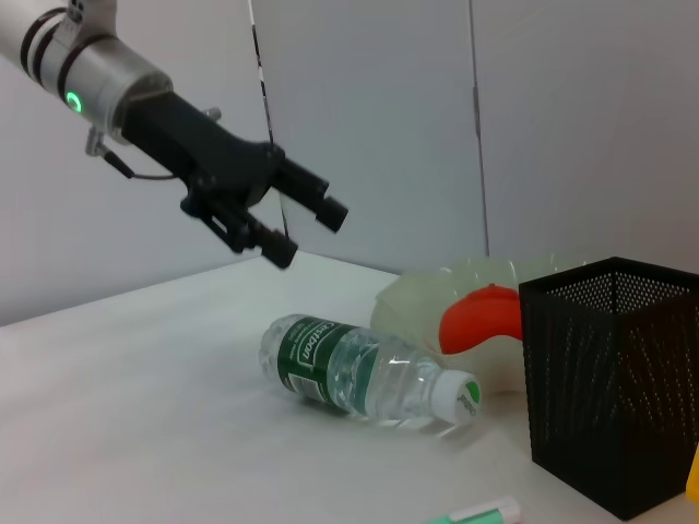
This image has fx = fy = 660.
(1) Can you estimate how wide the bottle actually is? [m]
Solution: 0.056
